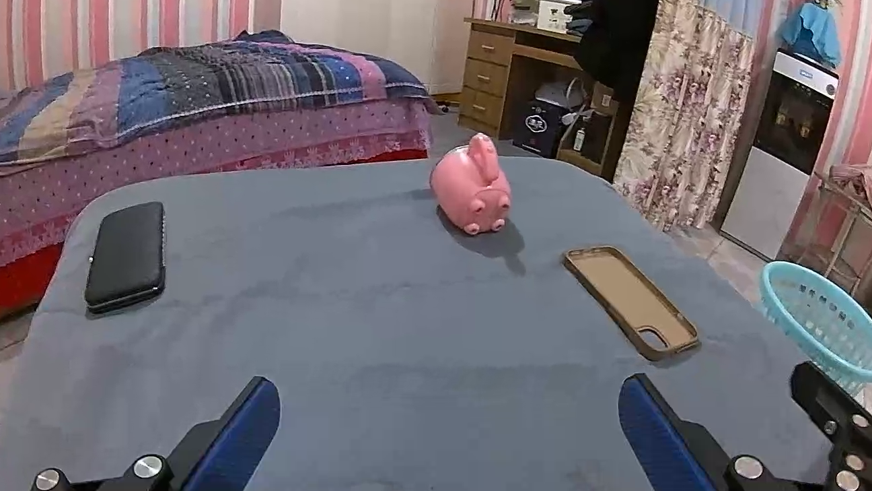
Looking at the picture, what's the actual width of the pink pig toy seen at (471, 186)?
A: 7.4 cm B: 25.2 cm C: 46.4 cm D: 13.7 cm
-> A
Find the real distance, not the image one, between the pink pig toy seen at (471, 186) and the tan phone case seen at (639, 308).
A: 5.9 cm B: 10.9 cm C: 20.1 cm
-> C
